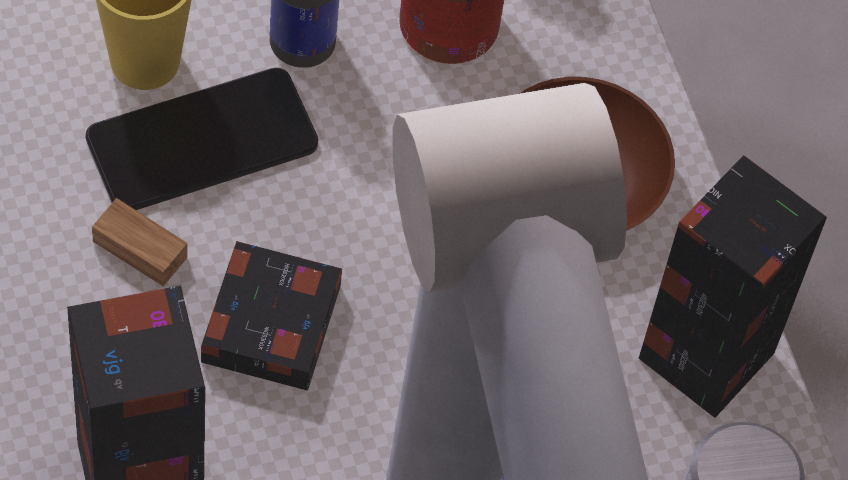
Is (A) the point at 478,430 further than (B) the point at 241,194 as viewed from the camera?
No

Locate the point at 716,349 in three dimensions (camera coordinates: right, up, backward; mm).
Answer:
(194, -73, -1945)

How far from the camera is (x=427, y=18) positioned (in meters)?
2.093

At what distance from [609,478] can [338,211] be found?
2.689 feet

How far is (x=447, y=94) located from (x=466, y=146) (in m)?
0.822

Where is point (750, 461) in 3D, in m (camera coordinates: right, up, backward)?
(0.209, -0.142, -1.878)

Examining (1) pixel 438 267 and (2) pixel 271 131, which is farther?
(2) pixel 271 131

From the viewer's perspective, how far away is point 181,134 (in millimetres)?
2085

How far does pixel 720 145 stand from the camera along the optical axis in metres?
3.052

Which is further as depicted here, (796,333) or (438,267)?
(796,333)

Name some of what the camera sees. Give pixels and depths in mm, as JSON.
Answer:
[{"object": "phone", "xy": [202, 139], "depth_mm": 2084}]

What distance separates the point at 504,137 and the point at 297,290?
71.4 cm

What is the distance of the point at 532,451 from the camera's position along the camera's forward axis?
1283 millimetres

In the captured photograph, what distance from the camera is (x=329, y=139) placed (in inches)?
82.73

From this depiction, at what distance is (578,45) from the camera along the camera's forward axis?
7.073ft

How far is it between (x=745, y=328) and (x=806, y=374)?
1.046 meters

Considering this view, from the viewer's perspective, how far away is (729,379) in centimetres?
196.2

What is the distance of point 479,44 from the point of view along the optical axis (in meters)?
2.123
